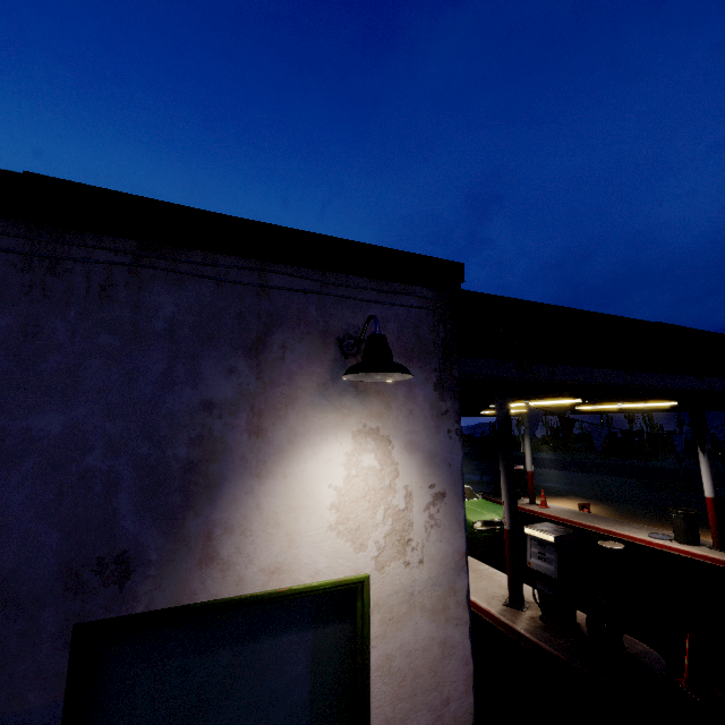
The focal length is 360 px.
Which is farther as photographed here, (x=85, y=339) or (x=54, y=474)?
(x=85, y=339)

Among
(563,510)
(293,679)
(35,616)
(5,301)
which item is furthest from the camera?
(563,510)

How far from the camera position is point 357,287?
2936 mm

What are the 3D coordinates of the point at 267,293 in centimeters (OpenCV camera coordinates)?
(-69, -50, 266)

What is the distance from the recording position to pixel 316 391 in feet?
8.82

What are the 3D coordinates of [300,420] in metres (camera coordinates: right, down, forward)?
(-0.44, 0.42, 2.61)

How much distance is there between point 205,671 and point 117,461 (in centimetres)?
138

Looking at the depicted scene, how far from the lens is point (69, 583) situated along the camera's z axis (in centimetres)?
198

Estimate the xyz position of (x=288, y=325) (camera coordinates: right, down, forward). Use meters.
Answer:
(-0.55, -0.27, 2.68)

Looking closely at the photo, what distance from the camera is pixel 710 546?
10.1 meters

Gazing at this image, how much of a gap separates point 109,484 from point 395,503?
1.90 meters

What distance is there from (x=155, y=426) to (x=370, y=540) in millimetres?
1682

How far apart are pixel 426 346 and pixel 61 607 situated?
2.87 m

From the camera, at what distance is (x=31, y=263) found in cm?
214

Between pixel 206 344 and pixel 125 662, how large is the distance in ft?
6.19

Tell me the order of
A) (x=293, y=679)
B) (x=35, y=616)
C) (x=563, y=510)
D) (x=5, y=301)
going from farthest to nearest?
(x=563, y=510)
(x=293, y=679)
(x=5, y=301)
(x=35, y=616)

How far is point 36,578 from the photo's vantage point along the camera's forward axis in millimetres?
1934

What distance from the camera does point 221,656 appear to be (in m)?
2.24

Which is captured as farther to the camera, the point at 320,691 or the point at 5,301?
the point at 320,691

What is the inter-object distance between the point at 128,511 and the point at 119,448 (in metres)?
0.37

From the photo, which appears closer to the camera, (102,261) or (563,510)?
(102,261)

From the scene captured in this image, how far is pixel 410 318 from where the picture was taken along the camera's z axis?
3111 mm

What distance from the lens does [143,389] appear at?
89.0 inches
